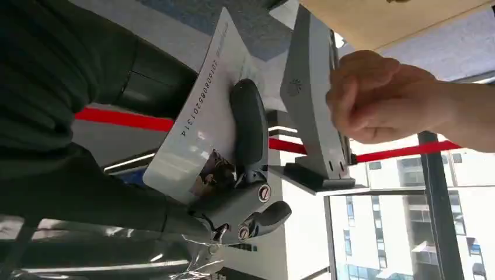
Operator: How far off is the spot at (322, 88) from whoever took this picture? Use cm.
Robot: I'd estimate 130.6 cm.
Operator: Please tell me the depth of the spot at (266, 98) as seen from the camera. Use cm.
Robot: Looks like 291.8 cm.
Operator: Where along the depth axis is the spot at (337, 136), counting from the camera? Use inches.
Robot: 52.1 in from the camera.
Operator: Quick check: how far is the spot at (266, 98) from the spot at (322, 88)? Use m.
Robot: Around 1.635 m, point to point.
